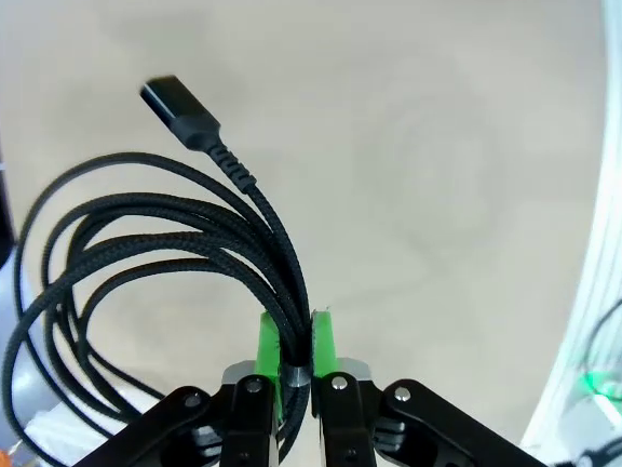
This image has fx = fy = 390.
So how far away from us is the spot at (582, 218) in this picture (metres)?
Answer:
I'd say 0.294 metres.
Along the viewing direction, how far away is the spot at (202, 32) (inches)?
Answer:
I'd say 10.8 inches.
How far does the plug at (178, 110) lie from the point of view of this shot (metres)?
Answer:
0.116 metres, roughly.
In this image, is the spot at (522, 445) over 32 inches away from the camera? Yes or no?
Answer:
no
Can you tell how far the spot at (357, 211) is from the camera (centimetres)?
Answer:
Estimated at 31.2 centimetres.
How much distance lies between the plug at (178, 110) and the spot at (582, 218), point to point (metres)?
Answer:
About 0.338 metres apart.
